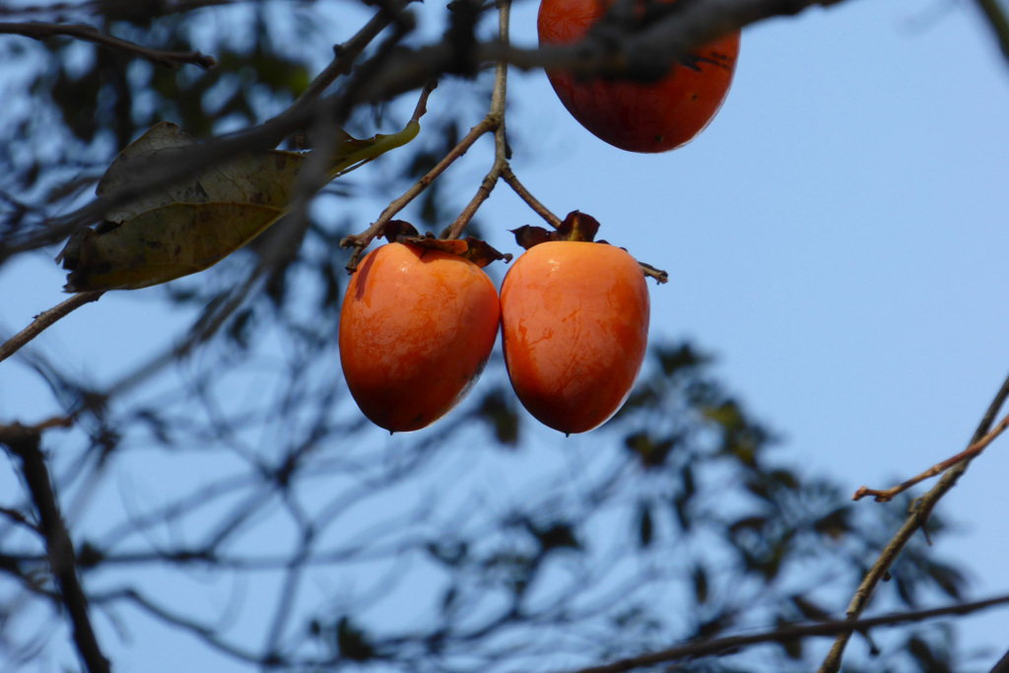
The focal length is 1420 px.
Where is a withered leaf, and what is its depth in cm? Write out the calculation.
Position in the image: (196, 208)
Opposite edges: (56, 259), (417, 123)
Size in the image = √((417 - 56)² + (259 - 123)²) = 386 px
True size ≈ 13.8 cm
Distance from the camera = focal length · true size / size in the image = 1420 · 13.8 / 386 = 50.8 cm
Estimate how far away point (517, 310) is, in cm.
52.2
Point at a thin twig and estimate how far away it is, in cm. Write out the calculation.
Position in the image: (413, 193)
Opposite edges: (348, 261), (494, 120)
Size in the image = √((494 - 348)² + (261 - 120)²) = 203 px
True size ≈ 7.2 cm
Distance from the camera = focal length · true size / size in the image = 1420 · 7.2 / 203 = 50.4 cm
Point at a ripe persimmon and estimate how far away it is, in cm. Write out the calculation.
Position in the image: (573, 332)
Opposite edges: (570, 433), (577, 241)
Size in the image = √((577 - 570)² + (433 - 241)²) = 192 px
True size ≈ 7.0 cm
Distance from the camera = focal length · true size / size in the image = 1420 · 7.0 / 192 = 51.8 cm
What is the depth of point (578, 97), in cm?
52.8
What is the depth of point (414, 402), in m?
0.510
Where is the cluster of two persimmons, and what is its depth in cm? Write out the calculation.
Position in the image: (461, 319)
Opposite edges: (340, 337), (645, 328)
Size in the image = √((645 - 340)² + (337 - 328)²) = 305 px
True size ≈ 11.1 cm
Distance from the camera = focal length · true size / size in the image = 1420 · 11.1 / 305 = 51.7 cm
